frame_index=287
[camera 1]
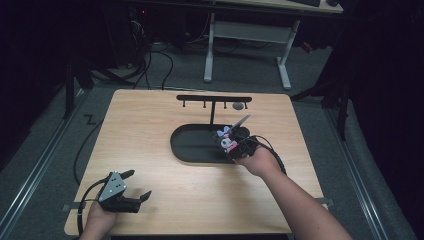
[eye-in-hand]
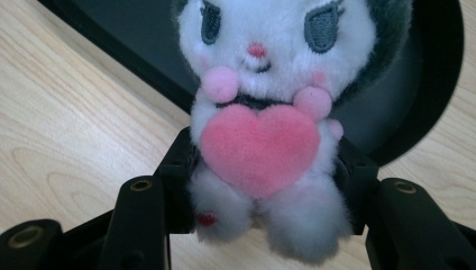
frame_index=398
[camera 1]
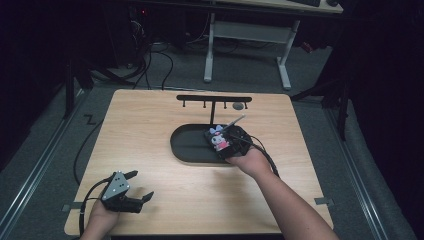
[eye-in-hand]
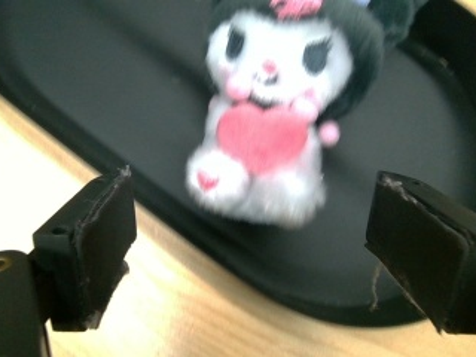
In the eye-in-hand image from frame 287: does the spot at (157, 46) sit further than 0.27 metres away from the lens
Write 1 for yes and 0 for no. 0
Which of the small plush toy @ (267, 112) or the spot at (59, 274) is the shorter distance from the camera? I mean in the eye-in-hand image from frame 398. spot at (59, 274)
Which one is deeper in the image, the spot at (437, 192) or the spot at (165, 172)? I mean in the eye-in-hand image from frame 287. spot at (437, 192)
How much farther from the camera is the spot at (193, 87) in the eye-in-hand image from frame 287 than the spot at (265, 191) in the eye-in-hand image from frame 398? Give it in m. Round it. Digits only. 0.05
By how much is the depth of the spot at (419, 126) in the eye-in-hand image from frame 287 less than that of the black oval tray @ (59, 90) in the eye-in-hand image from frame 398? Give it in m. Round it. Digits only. 0.02
